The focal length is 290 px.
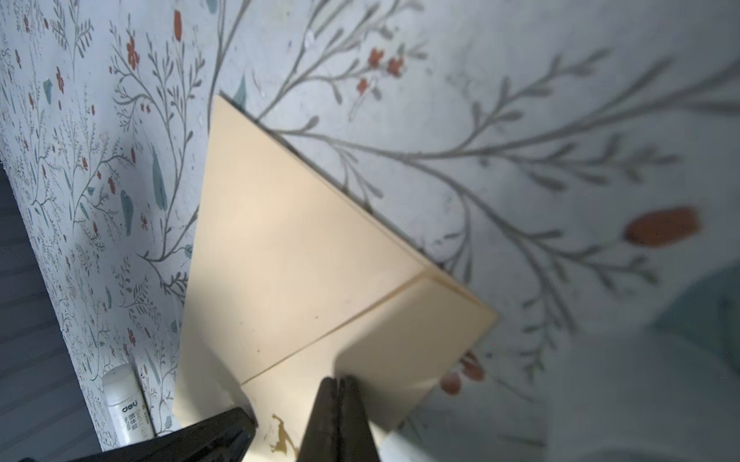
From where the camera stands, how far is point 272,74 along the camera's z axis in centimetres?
8.5

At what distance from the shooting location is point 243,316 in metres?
0.12

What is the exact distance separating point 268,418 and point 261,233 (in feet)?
0.27

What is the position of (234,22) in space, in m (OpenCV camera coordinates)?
(-0.044, -0.063, 0.089)

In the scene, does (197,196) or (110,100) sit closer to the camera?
(197,196)

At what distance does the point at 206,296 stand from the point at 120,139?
0.11 meters

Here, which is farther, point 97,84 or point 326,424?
point 97,84

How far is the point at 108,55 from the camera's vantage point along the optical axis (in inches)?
5.61

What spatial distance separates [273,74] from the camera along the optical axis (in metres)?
0.09

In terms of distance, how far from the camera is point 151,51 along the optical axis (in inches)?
4.68

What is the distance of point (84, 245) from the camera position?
260 mm

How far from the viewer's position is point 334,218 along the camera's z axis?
0.08 metres

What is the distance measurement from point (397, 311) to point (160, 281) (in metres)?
0.17

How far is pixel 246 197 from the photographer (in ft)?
0.34

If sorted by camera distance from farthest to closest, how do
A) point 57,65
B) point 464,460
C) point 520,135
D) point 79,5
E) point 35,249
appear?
point 35,249
point 57,65
point 79,5
point 464,460
point 520,135

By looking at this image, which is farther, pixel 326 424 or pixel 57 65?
pixel 57 65

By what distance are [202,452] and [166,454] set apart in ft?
0.05

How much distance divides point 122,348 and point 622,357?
0.36 m

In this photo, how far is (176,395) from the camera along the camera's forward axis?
0.635 feet

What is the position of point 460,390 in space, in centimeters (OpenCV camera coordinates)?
(2.2, 3.7, 7.5)

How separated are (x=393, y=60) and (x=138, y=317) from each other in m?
0.26

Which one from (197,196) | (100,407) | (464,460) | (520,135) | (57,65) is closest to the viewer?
(520,135)

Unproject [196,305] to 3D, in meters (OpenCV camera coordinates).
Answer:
(-0.092, 0.037, 0.145)
